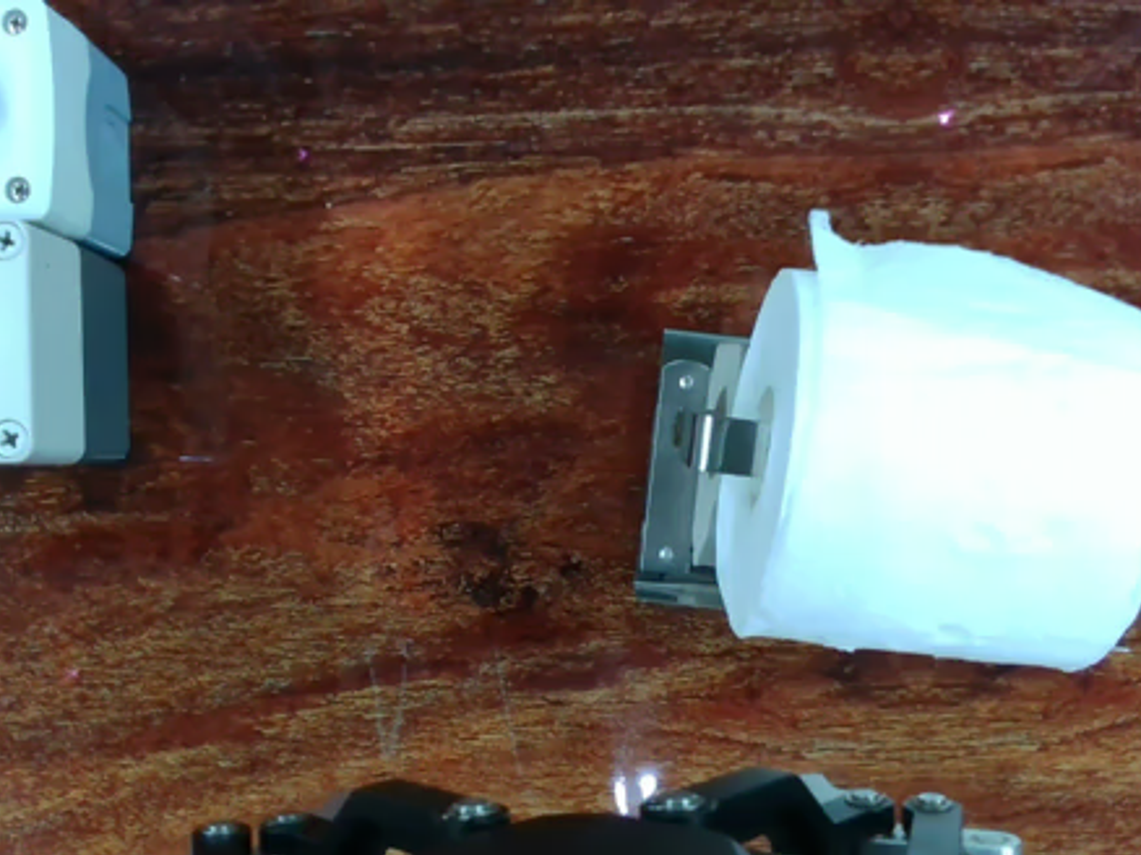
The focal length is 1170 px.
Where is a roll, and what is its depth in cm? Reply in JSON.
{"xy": [946, 522], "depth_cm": 33.1}
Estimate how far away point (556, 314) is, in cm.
44.6
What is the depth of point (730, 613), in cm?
38.7
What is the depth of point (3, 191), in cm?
36.6
